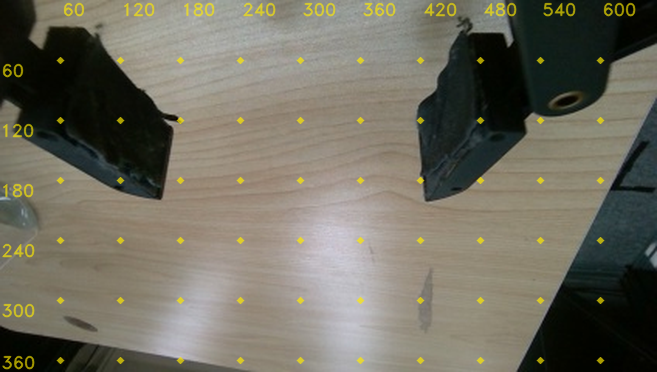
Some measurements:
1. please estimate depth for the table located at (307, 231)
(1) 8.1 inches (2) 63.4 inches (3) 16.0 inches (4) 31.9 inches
(1)
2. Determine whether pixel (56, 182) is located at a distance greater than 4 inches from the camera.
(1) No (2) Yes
(2)
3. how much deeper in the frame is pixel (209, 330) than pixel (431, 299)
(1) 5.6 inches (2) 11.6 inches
(1)
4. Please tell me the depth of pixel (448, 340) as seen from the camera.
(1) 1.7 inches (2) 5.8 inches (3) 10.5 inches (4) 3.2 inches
(3)
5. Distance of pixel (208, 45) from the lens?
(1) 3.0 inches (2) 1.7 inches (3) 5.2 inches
(3)
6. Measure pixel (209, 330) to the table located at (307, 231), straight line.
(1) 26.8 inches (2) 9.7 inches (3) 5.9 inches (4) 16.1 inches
(2)
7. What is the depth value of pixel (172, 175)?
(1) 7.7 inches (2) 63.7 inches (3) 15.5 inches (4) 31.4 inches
(1)
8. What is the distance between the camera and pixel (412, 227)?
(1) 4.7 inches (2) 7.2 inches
(2)
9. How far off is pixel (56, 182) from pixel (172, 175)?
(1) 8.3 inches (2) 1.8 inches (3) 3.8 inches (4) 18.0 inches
(3)
